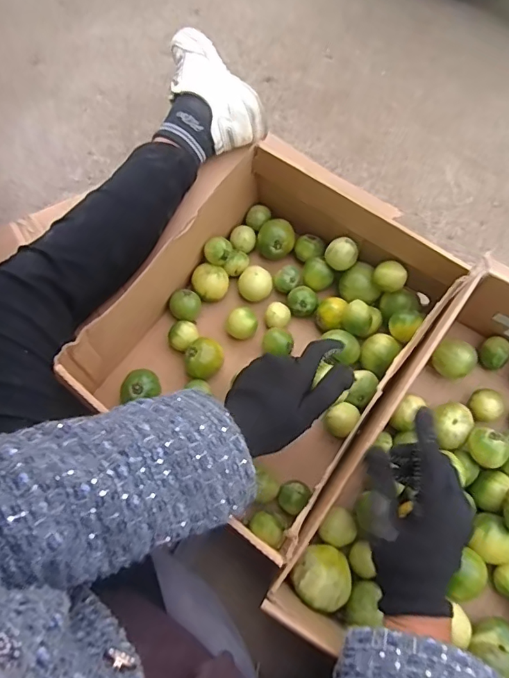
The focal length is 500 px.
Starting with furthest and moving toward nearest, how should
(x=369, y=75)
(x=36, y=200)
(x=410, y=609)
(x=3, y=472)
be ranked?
(x=369, y=75) > (x=36, y=200) > (x=410, y=609) > (x=3, y=472)

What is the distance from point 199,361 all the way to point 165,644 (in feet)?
0.86

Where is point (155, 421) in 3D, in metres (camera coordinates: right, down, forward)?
(-0.078, 0.065, 0.392)

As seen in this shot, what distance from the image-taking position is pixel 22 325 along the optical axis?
1.597 feet

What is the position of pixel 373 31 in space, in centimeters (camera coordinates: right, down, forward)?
(20.9, -54.0, 87.4)

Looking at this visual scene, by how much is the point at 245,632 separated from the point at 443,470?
11.66 inches

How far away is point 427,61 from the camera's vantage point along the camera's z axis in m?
0.86

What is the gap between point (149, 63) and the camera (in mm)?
859

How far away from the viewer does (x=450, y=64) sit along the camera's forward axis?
0.86m

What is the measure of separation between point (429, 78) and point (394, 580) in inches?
31.79

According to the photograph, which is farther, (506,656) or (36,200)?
(36,200)

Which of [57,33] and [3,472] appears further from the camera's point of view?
[57,33]

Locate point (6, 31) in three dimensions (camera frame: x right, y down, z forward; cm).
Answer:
(-44.4, -55.1, 89.0)

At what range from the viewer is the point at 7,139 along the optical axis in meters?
0.80

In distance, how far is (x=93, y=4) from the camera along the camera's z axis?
925 millimetres

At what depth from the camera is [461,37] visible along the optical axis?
0.87 meters

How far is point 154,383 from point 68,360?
0.10m

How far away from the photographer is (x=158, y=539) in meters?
0.36

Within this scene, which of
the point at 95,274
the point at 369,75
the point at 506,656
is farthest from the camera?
the point at 369,75

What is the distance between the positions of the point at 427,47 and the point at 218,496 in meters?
0.86

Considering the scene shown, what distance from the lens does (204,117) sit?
0.65m

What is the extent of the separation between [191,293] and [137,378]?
0.12 meters

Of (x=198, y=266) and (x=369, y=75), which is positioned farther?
(x=369, y=75)
